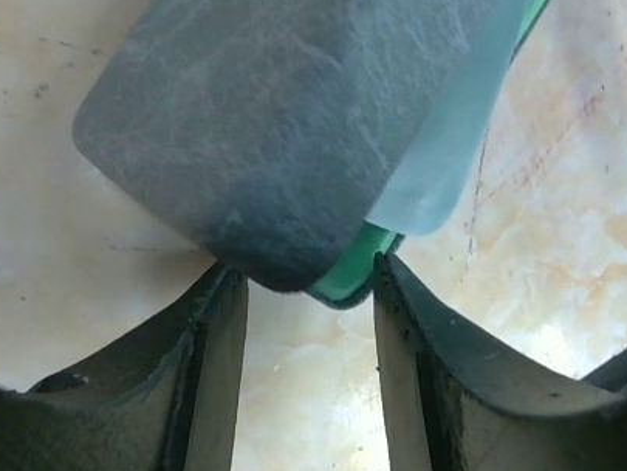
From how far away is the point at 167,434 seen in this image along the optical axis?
2.85 inches

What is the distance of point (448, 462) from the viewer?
0.233 feet

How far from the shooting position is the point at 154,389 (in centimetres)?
7.1

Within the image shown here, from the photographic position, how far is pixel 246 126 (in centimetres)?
9.2

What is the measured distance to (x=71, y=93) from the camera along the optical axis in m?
0.130

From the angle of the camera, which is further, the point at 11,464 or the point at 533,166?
the point at 533,166

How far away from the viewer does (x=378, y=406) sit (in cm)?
18.4

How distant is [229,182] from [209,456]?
0.045 meters

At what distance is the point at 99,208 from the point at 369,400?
96mm

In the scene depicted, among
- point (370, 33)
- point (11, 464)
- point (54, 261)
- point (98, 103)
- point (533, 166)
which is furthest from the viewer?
point (533, 166)

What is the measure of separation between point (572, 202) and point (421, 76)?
0.124m

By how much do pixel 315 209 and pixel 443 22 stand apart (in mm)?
37

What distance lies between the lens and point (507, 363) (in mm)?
84

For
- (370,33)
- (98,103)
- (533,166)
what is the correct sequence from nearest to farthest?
1. (370,33)
2. (98,103)
3. (533,166)

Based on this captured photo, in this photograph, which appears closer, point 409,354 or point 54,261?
point 409,354

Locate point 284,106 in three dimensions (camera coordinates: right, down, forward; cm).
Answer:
(-0.4, -2.0, 9.0)

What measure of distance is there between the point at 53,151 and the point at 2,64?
0.068ft

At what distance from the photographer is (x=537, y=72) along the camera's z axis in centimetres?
18.2

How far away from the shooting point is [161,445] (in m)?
0.069

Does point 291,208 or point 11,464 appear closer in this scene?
point 11,464

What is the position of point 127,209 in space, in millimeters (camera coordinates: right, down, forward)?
(-43, -6, 141)

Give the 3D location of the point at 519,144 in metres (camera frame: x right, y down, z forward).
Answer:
(0.063, -0.028, 0.185)

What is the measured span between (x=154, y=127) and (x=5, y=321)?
2.56 inches
